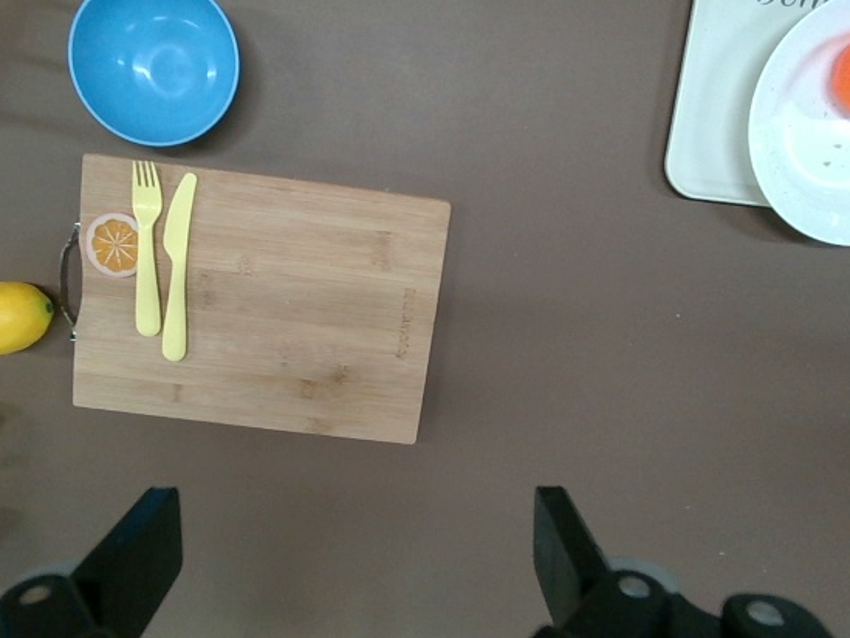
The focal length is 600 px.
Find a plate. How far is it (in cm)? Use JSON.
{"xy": [816, 157], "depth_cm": 55.9}
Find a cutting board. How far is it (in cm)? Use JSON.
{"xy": [315, 277], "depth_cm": 55.0}
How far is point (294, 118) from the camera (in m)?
0.538
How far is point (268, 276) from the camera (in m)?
0.549
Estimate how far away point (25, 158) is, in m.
0.535
